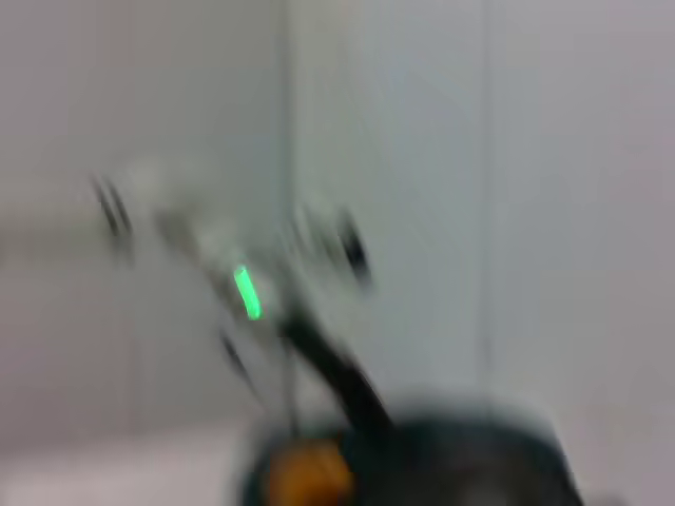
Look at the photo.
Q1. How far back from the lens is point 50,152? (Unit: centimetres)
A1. 122.6 cm

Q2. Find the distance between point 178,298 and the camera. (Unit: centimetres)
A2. 142.5 cm

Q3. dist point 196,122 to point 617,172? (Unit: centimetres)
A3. 90.9 cm

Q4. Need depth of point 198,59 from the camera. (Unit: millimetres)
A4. 1301 mm

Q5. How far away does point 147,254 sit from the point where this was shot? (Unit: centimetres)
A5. 139.4 cm

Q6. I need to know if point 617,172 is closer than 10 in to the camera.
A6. nope

